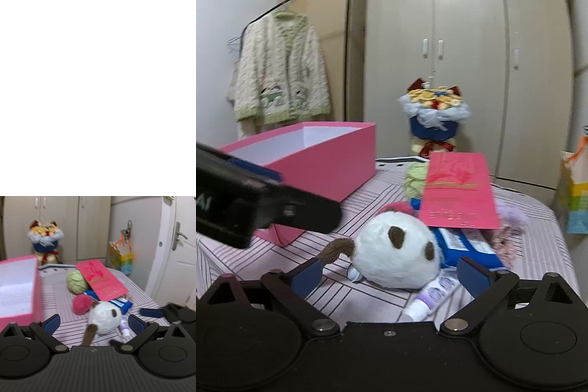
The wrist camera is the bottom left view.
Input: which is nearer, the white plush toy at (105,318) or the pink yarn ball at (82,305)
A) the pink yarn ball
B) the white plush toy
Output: B) the white plush toy
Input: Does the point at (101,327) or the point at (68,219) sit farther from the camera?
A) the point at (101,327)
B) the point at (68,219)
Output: B) the point at (68,219)
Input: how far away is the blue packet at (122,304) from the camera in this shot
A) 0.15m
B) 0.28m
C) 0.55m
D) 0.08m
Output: B) 0.28m
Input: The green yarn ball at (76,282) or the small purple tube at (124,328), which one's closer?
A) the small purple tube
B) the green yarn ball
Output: A) the small purple tube
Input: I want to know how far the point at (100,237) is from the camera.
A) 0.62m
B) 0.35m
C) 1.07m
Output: C) 1.07m
